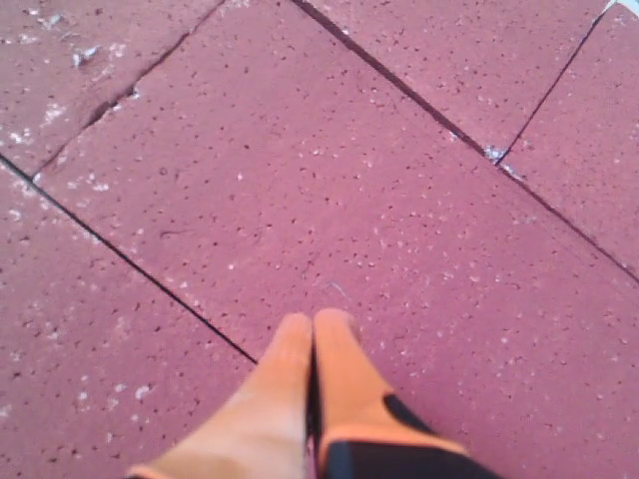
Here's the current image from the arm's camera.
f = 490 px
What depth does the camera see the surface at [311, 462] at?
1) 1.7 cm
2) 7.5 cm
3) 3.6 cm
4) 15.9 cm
4) 15.9 cm
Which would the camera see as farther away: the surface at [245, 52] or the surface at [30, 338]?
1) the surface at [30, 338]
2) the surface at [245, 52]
2) the surface at [245, 52]
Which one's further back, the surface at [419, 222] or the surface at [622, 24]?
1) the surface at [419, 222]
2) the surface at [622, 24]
2) the surface at [622, 24]
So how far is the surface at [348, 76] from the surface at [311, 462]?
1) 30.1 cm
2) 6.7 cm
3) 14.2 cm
3) 14.2 cm
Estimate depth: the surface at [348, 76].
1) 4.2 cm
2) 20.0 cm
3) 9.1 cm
2) 20.0 cm
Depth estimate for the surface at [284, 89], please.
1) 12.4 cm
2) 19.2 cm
2) 19.2 cm
